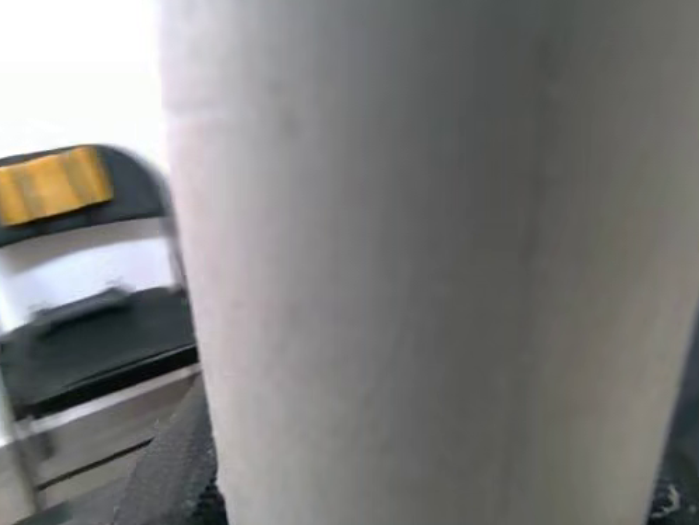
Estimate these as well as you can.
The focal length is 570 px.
Question: Distance from the tube @ (x=437, y=277) to point (x=520, y=365)? (in centimetres)
Answer: Best guess: 1.1 cm.

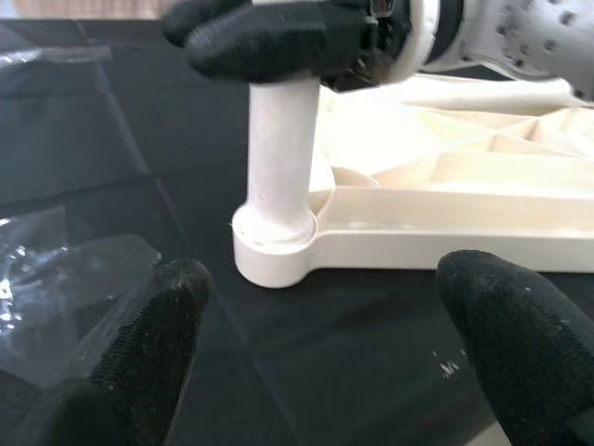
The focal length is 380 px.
Question: Distance from point (x=52, y=196) to the socket @ (x=274, y=251)? (in centimetres)
Answer: Best guess: 19.8 cm.

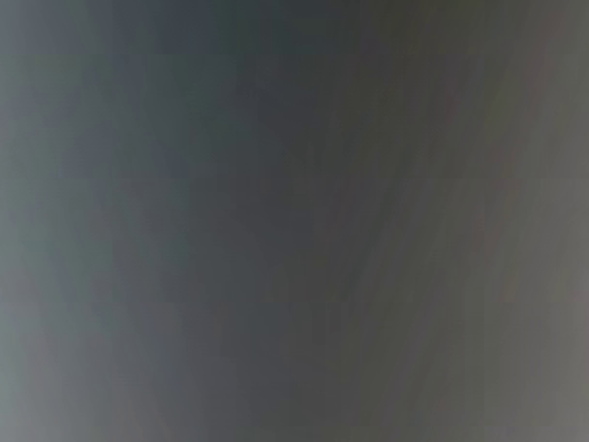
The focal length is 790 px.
Question: Distance from the leg @ (x=266, y=252) to point (x=380, y=367)? (in centimetres)
Answer: Best guess: 1.0 cm.

